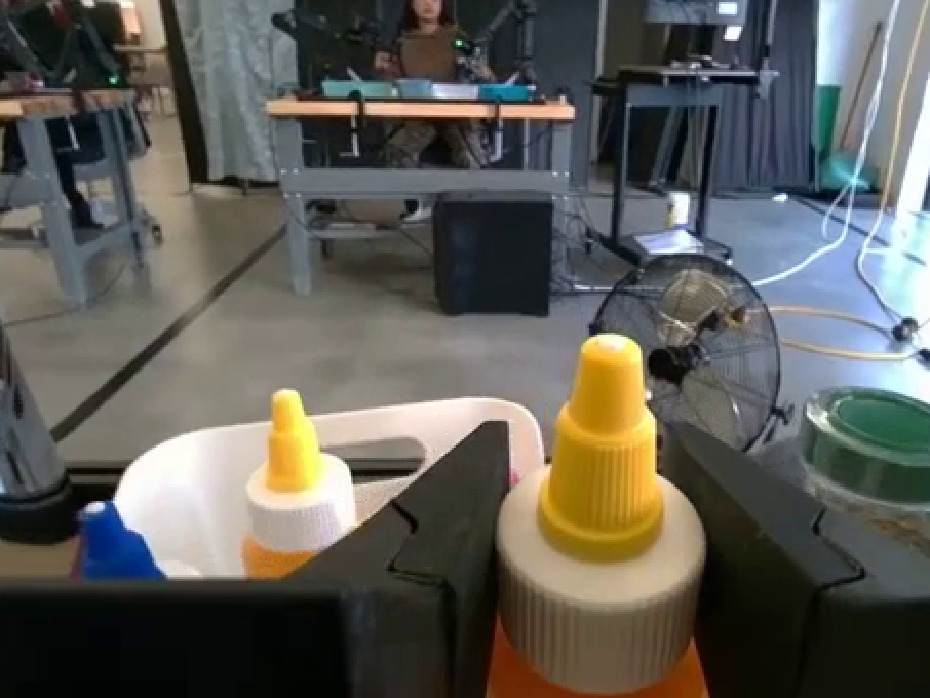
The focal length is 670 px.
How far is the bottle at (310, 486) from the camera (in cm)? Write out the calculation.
True size ~ 2.7 cm
Endpoints: (247, 482), (351, 489)
Size in the image = sqrt((351 - 247)**2 + (489 - 482)**2) = 104 px
Distance = focal length * true size / size in the image = 670 * 2.7 / 104 = 17.4 cm
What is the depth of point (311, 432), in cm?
17.5
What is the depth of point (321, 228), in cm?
301.7
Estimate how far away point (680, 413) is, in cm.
166.2
